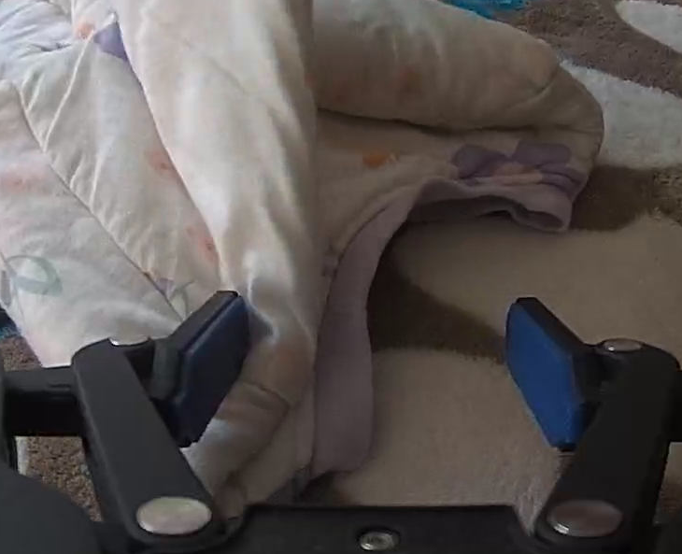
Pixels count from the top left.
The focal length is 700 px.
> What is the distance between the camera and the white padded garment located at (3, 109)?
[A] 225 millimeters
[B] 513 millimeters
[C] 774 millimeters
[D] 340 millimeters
A
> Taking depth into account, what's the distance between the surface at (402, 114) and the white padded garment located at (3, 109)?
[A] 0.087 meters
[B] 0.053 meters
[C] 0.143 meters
C
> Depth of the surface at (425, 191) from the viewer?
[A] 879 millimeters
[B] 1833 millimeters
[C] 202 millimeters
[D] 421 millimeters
C
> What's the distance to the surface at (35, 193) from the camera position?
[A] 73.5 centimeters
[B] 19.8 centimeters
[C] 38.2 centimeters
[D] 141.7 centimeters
B
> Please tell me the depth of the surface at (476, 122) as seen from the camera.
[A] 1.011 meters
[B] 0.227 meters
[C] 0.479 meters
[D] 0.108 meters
B
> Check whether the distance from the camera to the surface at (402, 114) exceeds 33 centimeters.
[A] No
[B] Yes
A
